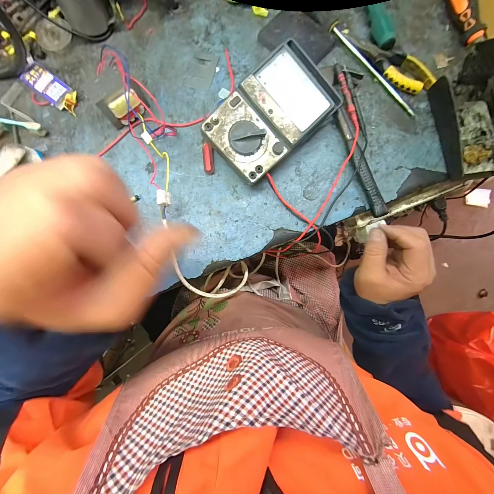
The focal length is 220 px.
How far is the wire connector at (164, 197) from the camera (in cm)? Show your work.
Opposite edges: (164, 189), (164, 205)
Physical size parallel to the image plane: about 2.2 cm
Size in the image = 205 - 189 = 16 px
Distance from the camera = focal length * physical size / size in the image = 220 * 2.2 / 16 = 30.3 cm
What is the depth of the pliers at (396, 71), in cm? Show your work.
Opposite edges: (358, 41), (419, 93)
Physical size parallel to the image plane: about 13.0 cm
Size in the image = sqrt((419 - 358)^2 + (93 - 41)^2) = 80 px
Distance from the camera = focal length * physical size / size in the image = 220 * 13.0 / 80 = 35.8 cm
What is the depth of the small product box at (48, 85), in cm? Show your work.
Opposite edges: (21, 74), (74, 115)
Physical size parallel to the image plane: about 10.9 cm
Size in the image = sqrt((74 - 21)^2 + (115 - 74)^2) = 67 px
Distance from the camera = focal length * physical size / size in the image = 220 * 10.9 / 67 = 35.8 cm
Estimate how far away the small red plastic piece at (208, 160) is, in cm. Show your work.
Opposite edges: (207, 142), (209, 175)
Physical size parallel to the image plane: about 5.1 cm
Size in the image = sqrt((209 - 207)^2 + (175 - 142)^2) = 33 px
Distance from the camera = focal length * physical size / size in the image = 220 * 5.1 / 33 = 34.0 cm
